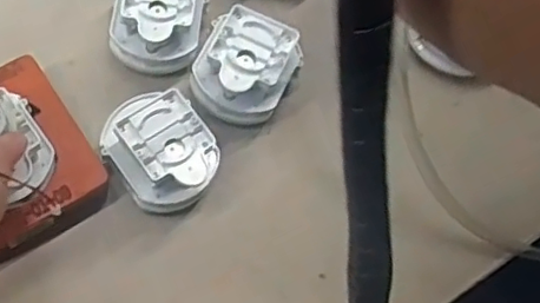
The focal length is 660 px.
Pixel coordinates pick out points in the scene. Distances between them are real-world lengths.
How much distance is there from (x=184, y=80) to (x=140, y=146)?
7.8cm

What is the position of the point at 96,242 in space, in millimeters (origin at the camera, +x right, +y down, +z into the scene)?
(-103, 54, 384)

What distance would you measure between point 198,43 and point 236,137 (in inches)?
2.56

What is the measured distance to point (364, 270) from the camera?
0.912 ft

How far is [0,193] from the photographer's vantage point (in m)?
0.27

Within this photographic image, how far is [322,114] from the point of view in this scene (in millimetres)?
438

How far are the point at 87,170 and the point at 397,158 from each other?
18.1 cm

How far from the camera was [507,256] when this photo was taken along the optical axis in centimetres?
44.0

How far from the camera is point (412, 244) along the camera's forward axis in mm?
436

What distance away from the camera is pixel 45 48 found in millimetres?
425

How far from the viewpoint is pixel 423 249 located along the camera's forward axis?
438 millimetres

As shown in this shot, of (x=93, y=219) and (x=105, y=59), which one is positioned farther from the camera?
(x=105, y=59)

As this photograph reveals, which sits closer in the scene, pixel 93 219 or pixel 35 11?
pixel 93 219

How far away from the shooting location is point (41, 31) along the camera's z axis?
0.43 metres

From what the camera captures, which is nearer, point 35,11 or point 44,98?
point 44,98

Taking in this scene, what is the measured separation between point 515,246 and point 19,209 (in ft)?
0.98

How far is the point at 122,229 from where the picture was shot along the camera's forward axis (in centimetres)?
39.3

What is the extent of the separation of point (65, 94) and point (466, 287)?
27.8 cm

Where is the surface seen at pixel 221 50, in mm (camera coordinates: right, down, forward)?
(-30, -61, 400)

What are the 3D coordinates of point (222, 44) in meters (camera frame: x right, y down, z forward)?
(-0.030, -0.064, 0.401)

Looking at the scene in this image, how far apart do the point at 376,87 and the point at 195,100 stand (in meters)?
0.23
